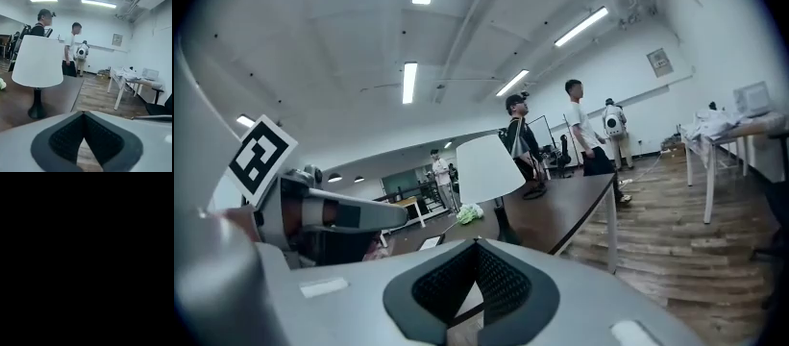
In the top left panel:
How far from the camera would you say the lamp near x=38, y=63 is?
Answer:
Roughly 27 centimetres.
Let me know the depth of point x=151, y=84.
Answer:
Roughly 162 centimetres.
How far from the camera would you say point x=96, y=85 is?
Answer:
Roughly 307 centimetres.
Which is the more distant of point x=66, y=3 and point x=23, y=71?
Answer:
Point x=66, y=3.
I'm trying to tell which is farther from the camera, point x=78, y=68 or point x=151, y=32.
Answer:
Point x=78, y=68.
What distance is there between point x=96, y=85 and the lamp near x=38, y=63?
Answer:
Roughly 285 centimetres.
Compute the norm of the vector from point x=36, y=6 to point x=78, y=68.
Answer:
Roughly 376 centimetres.
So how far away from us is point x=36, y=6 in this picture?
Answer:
Roughly 301 centimetres.
